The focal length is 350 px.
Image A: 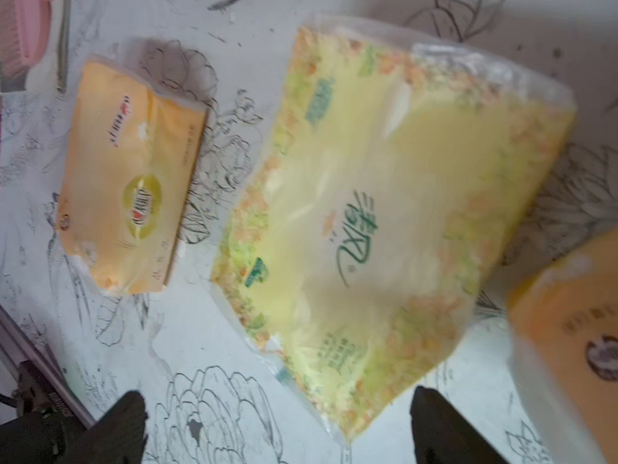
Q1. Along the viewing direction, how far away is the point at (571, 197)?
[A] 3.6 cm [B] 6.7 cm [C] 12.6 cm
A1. C

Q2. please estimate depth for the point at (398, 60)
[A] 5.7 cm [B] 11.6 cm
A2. B

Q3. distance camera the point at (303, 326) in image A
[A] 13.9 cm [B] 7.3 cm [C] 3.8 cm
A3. A

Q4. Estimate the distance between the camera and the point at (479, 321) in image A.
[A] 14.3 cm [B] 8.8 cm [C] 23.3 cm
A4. A

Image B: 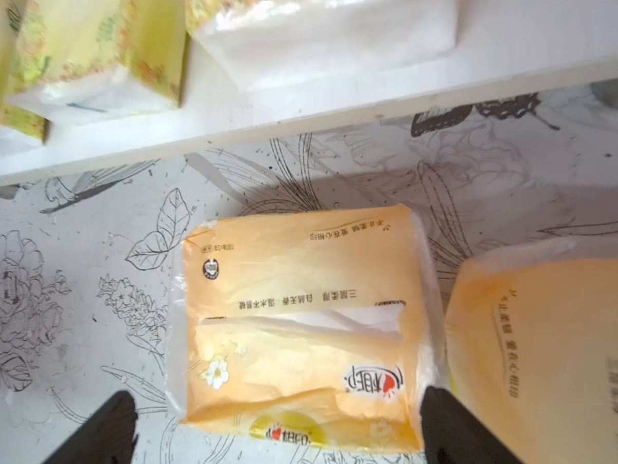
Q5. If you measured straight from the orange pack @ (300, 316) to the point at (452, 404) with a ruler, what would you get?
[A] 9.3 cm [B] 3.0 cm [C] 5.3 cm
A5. A

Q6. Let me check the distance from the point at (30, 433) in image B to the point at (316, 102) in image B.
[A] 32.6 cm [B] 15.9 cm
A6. A

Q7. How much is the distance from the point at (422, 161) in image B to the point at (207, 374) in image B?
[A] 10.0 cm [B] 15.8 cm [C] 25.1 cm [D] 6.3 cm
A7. B

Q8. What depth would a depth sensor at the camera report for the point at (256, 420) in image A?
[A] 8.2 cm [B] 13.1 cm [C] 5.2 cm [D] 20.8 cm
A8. D

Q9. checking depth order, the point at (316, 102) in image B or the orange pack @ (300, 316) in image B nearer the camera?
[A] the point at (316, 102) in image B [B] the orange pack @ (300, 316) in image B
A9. A

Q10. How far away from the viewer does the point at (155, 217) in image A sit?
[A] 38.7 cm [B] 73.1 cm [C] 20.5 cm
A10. C

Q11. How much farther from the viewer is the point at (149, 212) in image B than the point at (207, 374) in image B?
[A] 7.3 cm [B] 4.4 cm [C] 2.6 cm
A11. A

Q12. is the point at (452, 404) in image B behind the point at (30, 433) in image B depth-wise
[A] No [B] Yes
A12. A

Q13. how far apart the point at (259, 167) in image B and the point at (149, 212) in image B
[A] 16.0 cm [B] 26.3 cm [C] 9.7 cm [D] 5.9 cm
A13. C

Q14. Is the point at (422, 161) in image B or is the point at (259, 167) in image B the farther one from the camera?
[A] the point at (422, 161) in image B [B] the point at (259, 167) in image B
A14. B

